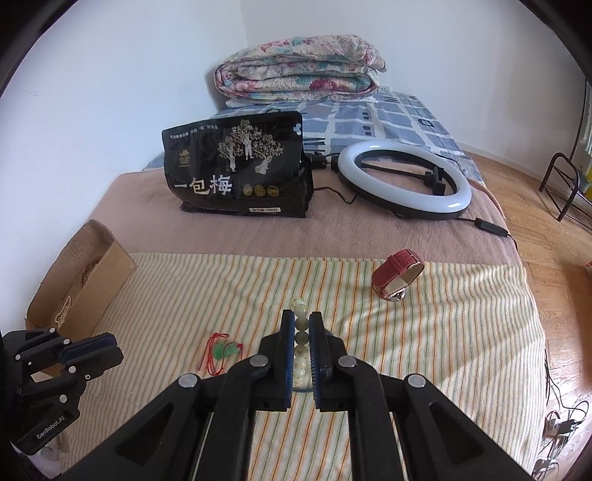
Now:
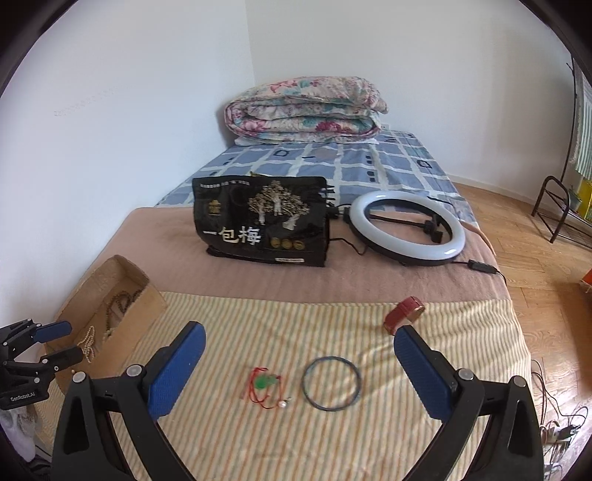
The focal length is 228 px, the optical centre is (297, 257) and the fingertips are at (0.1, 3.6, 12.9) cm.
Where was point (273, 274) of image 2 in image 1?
[247, 227]
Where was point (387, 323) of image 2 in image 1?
[375, 283]
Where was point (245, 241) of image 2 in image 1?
[216, 191]
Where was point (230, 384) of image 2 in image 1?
[188, 353]
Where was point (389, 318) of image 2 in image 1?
[378, 276]
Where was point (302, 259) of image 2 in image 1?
[279, 208]
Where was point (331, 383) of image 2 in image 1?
[302, 356]
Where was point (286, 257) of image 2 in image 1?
[260, 206]
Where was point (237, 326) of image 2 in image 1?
[200, 286]
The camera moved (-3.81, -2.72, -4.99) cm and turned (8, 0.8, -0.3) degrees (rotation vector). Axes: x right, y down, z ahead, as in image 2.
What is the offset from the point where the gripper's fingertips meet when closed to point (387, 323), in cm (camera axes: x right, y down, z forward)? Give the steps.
Same point in image 1: (375, 283)
Lens distortion: too large to triangulate
Depth: about 25.3 cm
Right of the camera: about 10.9 cm
Down from the camera: about 8.1 cm
Offset = (right, down, depth) - fingertips = (10.9, 8.1, 25.3) - (0.1, 3.6, 12.9) = (10.8, 4.5, 12.4) cm
Between the fingers? no
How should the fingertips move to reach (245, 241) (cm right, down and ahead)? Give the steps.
Same point in image 1: (216, 191)
Lens distortion: too large to triangulate
Depth: about 37.4 cm
Right of the camera = (x - centre x) * depth / focal length = (245 - 297) * 37.4 / 228 = -8.5 cm
Down from the camera = (y - centre y) * depth / focal length = (241 - 257) * 37.4 / 228 = -2.6 cm
Offset = (right, down, depth) - fingertips = (-8.5, -2.6, 37.4) - (0.1, 3.6, 12.9) = (-8.6, -6.2, 24.5) cm
Between the fingers? no
